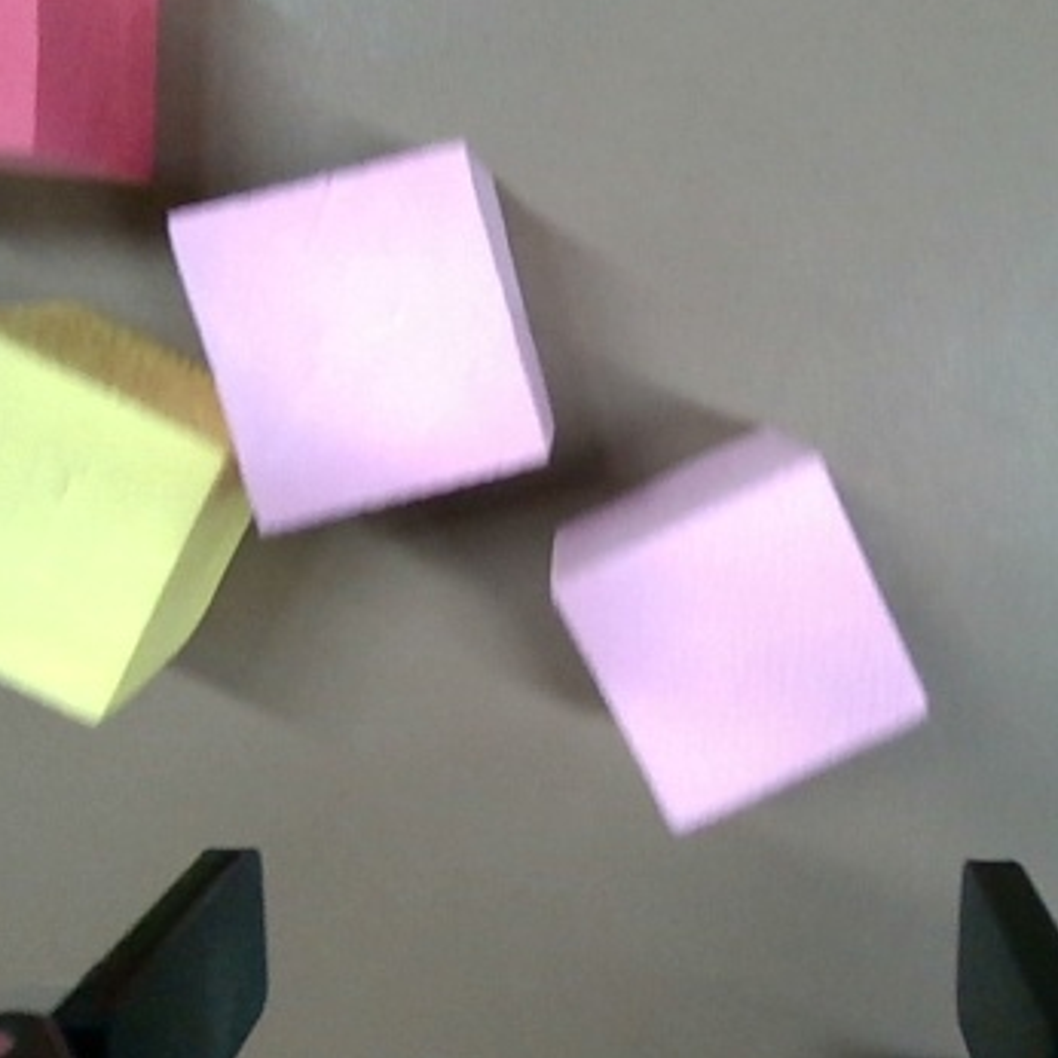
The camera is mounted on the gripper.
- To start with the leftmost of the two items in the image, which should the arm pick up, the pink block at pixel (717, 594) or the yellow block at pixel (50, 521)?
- The yellow block.
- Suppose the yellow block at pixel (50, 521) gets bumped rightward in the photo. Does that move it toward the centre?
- Yes.
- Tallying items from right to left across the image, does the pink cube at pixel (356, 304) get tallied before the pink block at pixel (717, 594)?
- No.
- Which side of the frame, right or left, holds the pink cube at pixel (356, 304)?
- Left.
